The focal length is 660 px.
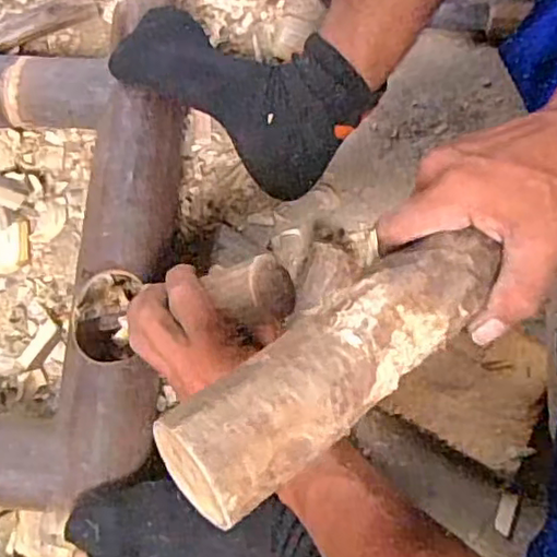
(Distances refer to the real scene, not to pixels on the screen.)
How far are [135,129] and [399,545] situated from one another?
14.81 inches

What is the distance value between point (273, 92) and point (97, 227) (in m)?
0.191

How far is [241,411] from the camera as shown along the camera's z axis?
11.54 inches

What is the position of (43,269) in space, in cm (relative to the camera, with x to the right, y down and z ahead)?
(-22.5, -0.9, 60.9)

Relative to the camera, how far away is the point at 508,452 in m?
0.569

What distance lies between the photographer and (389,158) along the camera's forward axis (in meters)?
0.669

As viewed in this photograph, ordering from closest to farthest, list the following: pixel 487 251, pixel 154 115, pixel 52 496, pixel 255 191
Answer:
pixel 487 251, pixel 52 496, pixel 154 115, pixel 255 191

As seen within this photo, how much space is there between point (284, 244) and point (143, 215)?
0.492ft

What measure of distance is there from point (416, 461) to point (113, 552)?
0.277 meters

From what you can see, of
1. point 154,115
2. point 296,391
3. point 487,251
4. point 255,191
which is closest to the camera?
point 296,391

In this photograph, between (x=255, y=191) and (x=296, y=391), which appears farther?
(x=255, y=191)

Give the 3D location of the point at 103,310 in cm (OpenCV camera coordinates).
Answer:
(-16.0, 2.8, 59.1)

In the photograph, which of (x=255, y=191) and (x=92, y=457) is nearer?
(x=92, y=457)

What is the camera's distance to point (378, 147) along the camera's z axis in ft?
2.198

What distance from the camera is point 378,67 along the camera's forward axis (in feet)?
1.773

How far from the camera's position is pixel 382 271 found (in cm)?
35.2

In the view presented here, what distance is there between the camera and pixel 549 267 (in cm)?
36.1

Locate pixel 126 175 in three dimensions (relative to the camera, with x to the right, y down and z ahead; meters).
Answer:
(-0.132, -0.090, 0.554)

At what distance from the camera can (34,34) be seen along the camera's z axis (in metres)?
0.643

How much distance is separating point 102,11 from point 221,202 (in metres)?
0.255

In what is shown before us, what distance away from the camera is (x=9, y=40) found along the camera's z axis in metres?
0.632

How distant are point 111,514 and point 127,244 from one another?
0.678 ft
